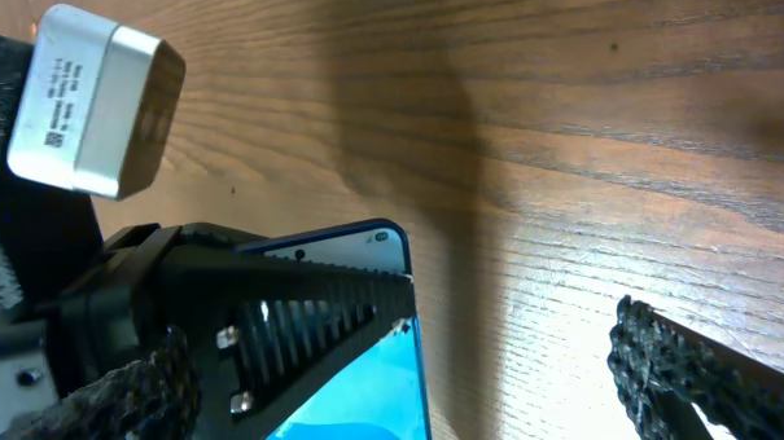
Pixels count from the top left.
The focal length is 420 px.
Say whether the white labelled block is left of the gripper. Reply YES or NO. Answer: YES
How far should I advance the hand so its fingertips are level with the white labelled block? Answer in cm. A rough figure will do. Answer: The white labelled block is 3 cm ahead.
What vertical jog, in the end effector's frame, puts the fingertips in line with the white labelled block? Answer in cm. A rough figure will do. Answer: Nudge it 5 cm up.
